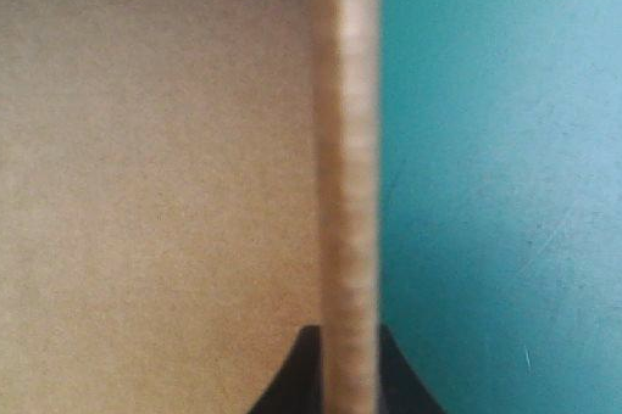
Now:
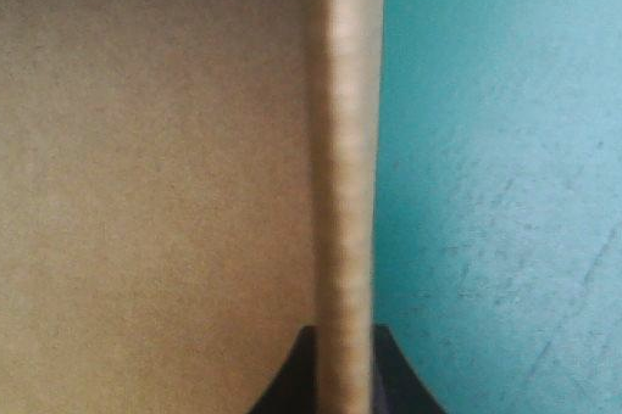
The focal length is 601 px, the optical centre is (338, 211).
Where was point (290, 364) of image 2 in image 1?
on the gripper
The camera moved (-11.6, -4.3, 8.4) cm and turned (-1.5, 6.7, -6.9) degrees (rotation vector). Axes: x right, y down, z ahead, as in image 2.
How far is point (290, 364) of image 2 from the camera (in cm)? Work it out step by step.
In image 1: it moves with the camera, so can't triangulate
Depth ≈ 10.0 cm
